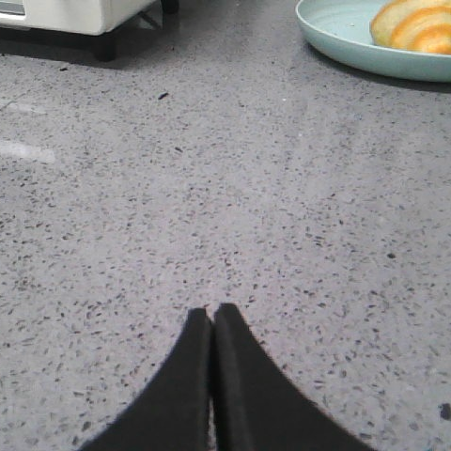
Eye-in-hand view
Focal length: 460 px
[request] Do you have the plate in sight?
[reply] Yes
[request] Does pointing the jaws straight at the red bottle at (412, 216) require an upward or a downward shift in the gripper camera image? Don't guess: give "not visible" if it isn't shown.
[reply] not visible
